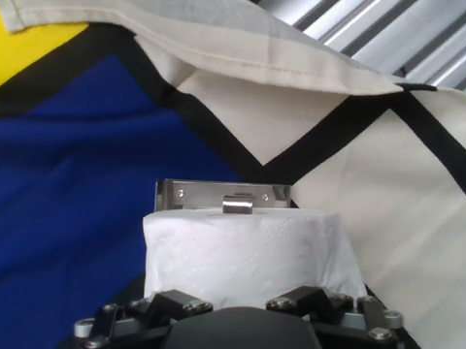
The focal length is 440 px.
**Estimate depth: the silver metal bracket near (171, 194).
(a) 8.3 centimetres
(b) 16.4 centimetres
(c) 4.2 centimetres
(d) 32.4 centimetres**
(d)

